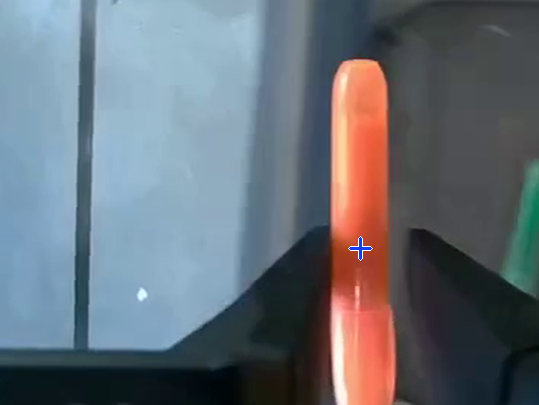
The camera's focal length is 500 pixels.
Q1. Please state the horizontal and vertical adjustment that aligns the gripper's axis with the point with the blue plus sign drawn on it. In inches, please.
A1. Left by 0.2 in and up by 0.3 in.

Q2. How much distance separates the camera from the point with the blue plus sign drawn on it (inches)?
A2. 3.9 in.

